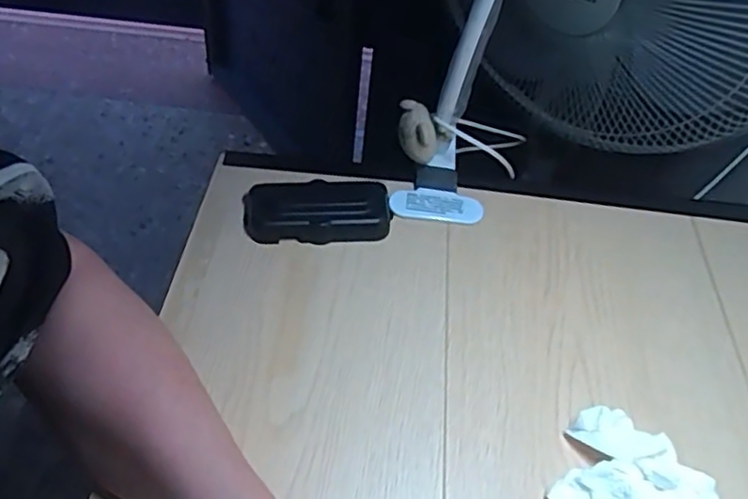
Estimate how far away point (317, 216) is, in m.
0.494
